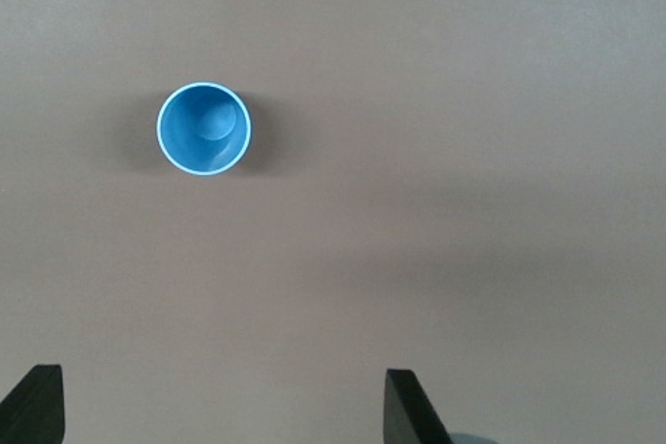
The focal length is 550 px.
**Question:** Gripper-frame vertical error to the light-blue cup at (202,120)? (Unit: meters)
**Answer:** The gripper should go 0.074 m up.

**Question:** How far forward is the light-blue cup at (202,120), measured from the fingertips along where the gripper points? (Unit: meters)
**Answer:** Around 0.405 m forward.

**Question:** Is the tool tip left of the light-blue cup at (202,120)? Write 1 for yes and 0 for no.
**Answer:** 0

